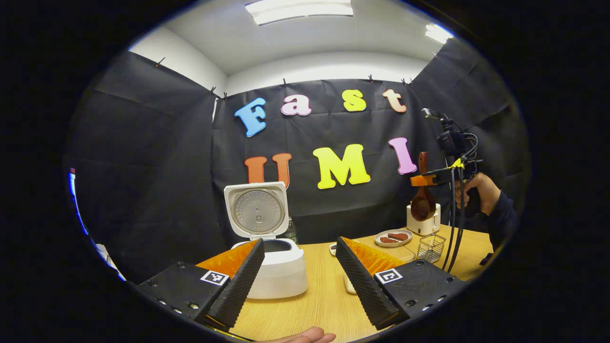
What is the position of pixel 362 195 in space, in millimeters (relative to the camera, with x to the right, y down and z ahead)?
(345, 165, 857)

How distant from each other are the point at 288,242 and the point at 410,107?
1.248m

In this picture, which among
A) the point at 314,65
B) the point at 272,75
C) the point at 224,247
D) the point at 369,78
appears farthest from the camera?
the point at 272,75

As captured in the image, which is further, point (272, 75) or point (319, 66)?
point (272, 75)

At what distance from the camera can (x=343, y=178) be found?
897 mm

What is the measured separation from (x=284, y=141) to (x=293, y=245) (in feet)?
2.380

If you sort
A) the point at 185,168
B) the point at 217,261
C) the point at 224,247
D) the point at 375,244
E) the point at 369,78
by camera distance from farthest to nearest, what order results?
the point at 369,78 → the point at 224,247 → the point at 185,168 → the point at 375,244 → the point at 217,261

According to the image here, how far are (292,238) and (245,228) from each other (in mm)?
255

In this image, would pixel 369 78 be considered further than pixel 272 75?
No

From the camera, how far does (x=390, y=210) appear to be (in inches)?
31.80

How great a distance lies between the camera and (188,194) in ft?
2.262

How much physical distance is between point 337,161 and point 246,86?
1.279m

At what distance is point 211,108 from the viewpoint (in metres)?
0.941

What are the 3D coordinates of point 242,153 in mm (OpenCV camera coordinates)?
(-425, -141, 965)

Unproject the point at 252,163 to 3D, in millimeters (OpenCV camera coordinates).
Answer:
(-338, -60, 945)

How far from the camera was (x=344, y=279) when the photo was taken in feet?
1.167

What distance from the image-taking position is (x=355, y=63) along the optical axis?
3.385 ft

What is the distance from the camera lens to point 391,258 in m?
0.085

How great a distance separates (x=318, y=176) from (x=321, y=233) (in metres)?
0.391

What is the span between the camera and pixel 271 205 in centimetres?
51.8

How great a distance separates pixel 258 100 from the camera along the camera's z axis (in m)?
1.023

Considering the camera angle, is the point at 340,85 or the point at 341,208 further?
the point at 340,85

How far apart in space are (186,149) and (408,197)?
1.421 m
